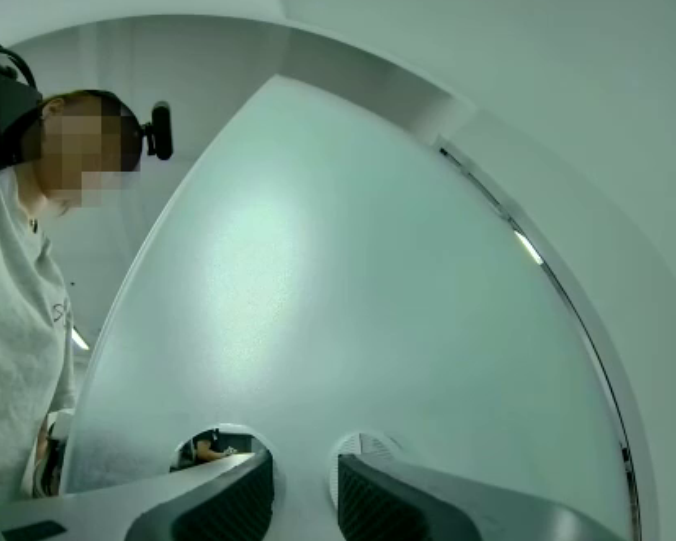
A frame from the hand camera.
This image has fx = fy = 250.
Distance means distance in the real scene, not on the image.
Straight-line distance, the point at (226, 108) to the point at (178, 175): 0.85 meters.
Comparing the point at (85, 259) and the point at (502, 175), the smaller distance from the camera belongs to the point at (502, 175).
The picture puts the point at (178, 175) at a depth of 2.24 meters.
In the depth comparison of the point at (226, 108) and the point at (87, 298), the closer one is the point at (226, 108).
A straight line from the point at (72, 285) to the point at (87, 298) would be 0.35 meters long.
The vector from the point at (85, 259) to the point at (502, 175) has a length of 4.50 meters.
Of the pair the point at (72, 285) and the point at (90, 214), the one farther out is the point at (72, 285).
